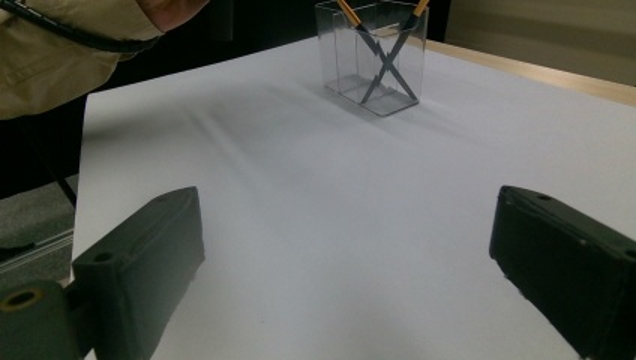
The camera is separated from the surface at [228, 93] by 46.1 cm.
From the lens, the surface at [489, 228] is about 21.7 cm away.
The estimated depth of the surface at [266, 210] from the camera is 25.8 cm.
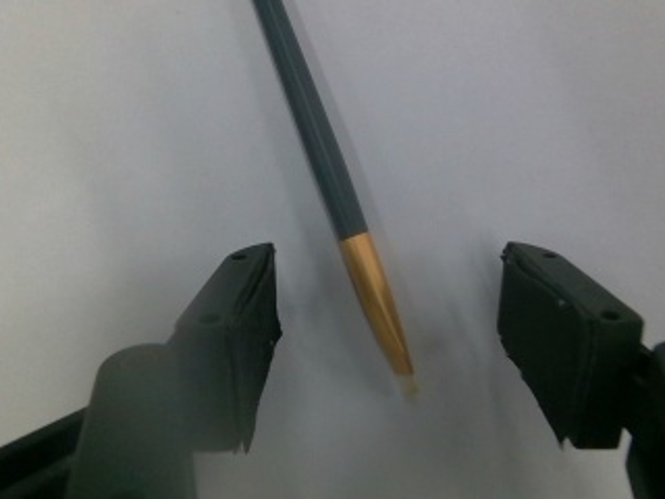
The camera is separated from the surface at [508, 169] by 11.1 cm.
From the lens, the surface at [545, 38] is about 11.0 cm away.
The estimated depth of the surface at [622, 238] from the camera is 10.9 cm.
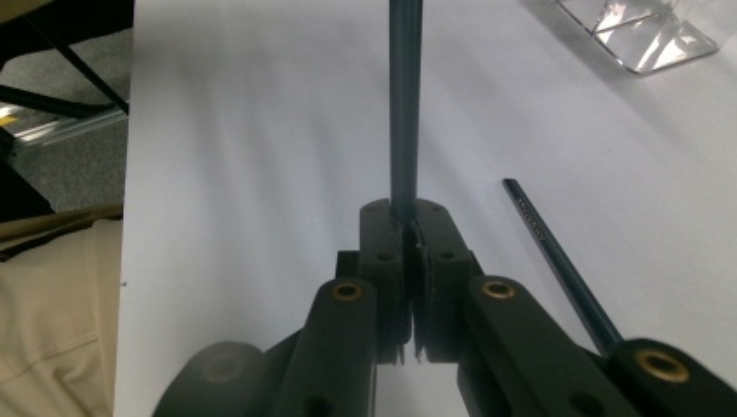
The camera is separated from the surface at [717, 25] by 21.0 cm.
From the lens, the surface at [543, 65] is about 23.3 cm away.
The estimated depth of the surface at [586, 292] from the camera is 15.7 cm.
